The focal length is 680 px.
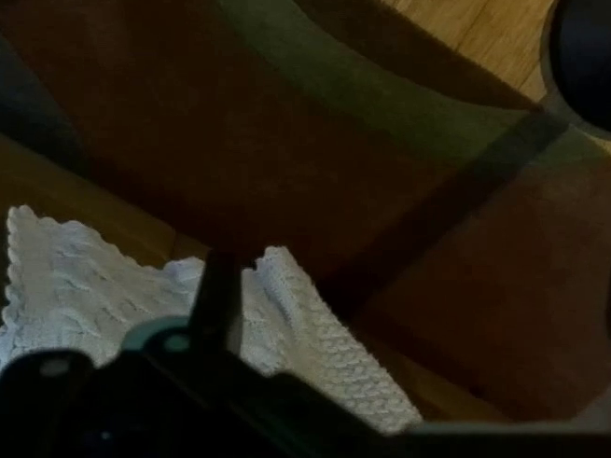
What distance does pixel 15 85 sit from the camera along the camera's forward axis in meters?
1.143

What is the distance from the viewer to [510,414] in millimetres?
1391

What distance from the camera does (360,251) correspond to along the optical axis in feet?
4.183

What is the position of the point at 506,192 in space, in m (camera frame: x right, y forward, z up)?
(0.369, 1.264, 0.068)

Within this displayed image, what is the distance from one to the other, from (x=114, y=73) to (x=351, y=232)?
0.505 metres

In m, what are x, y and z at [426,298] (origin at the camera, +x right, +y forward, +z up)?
(0.230, 1.307, -0.132)

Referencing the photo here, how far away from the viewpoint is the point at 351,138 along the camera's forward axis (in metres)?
1.217

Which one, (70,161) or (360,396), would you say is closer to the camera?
(360,396)

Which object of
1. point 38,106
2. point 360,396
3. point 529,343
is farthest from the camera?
point 529,343

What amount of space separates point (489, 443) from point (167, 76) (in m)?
1.135

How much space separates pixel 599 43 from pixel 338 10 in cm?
46.3

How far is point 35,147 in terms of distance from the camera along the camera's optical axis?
117.0cm

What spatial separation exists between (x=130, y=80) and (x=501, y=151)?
67.1cm

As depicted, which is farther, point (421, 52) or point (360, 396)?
point (421, 52)

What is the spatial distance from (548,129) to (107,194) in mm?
778

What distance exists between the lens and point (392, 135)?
1.221 m

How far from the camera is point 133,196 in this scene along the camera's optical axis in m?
1.211

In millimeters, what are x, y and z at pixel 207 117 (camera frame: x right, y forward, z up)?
(-171, 1187, 194)

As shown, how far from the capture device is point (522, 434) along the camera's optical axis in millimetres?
99

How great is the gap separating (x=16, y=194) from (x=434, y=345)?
851mm

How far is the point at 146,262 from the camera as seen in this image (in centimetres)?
86.3

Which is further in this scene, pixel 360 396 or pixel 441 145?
pixel 441 145

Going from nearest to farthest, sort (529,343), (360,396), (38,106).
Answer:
(360,396) → (38,106) → (529,343)
